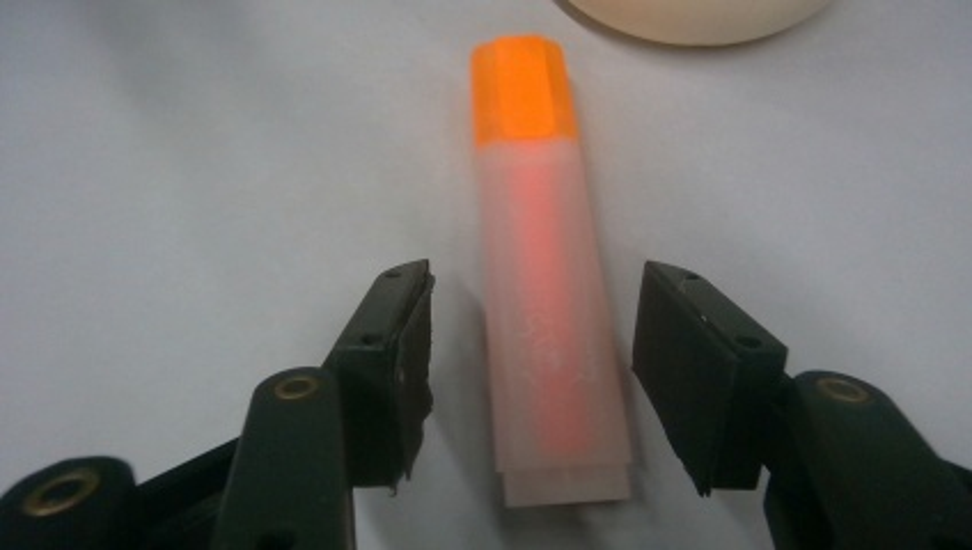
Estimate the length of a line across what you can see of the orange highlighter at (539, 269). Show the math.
True size ~ 2.5 cm
Edge pixels: (484, 273), (598, 265)
Apparent size = sqrt((598 - 484)**2 + (273 - 265)**2) = 114 px
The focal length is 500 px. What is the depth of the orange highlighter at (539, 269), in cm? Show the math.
Distance = focal length * true size / apparent size = 500 * 2.5 / 114 = 11.0 cm
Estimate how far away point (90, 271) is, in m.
0.13
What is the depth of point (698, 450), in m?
0.07
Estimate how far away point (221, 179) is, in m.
0.14
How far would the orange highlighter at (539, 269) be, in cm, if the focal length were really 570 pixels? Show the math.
Distance = focal length * true size / apparent size = 570 * 2.5 / 114 = 12.5 cm
